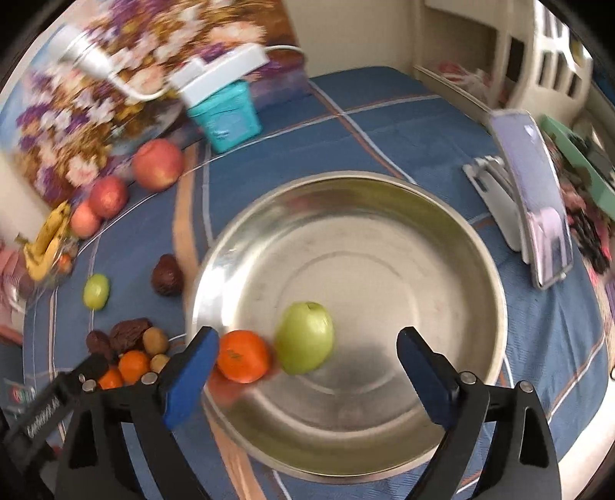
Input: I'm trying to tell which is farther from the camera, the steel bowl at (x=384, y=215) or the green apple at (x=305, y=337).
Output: the steel bowl
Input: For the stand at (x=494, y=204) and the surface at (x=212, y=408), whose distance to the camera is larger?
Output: the stand at (x=494, y=204)
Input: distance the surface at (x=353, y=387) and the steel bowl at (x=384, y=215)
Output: 139mm
